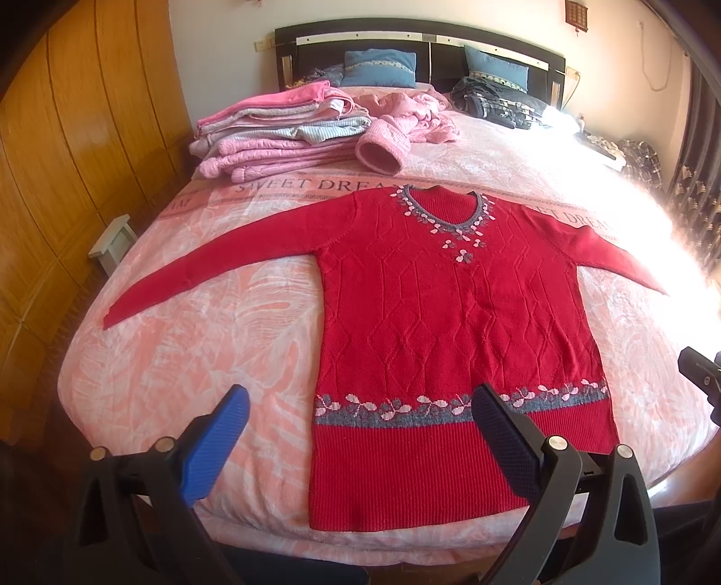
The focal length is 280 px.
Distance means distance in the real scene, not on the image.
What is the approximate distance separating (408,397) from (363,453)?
0.076 metres

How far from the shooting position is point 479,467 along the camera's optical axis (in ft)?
0.734

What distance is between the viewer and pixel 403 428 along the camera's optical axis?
0.849 feet

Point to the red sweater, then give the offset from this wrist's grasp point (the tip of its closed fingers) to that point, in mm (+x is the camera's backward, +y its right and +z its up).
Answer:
(455,333), offset (-192, 117, 2)

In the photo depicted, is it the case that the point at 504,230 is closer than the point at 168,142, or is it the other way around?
the point at 504,230

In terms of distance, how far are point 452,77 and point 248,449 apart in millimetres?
1944

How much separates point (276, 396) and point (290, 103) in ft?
2.082

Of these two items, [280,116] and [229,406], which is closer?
[229,406]

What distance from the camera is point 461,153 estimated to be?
0.697 m

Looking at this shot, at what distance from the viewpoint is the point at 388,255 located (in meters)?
0.409

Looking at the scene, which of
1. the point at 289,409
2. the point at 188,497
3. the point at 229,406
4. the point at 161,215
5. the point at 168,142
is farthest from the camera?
the point at 168,142

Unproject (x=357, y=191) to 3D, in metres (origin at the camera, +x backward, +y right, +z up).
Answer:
(-0.529, -0.005, 0.232)

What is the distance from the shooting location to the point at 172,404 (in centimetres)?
27.1

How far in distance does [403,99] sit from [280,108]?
46.4 cm

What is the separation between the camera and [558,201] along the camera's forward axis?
0.547 m

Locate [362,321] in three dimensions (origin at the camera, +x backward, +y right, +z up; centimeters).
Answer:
(-33.8, 0.3, -1.9)

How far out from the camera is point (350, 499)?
0.701 feet

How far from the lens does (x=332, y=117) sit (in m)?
0.540
